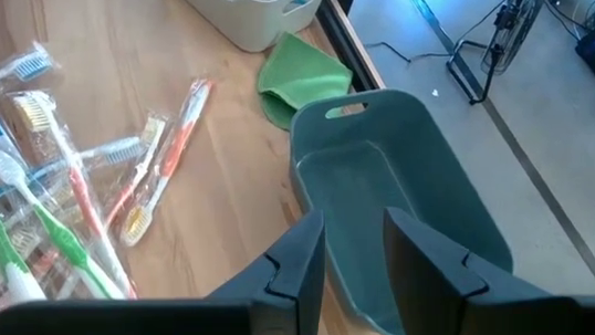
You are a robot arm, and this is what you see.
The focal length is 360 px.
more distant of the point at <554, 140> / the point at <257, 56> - The point at <554, 140>
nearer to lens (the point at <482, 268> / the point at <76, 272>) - The point at <482, 268>
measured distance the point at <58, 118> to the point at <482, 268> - 32.0 cm
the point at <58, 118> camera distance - 29.0 cm
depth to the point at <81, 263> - 26.2 cm
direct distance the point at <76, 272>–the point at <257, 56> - 28.1 cm
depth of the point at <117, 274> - 27.1 cm
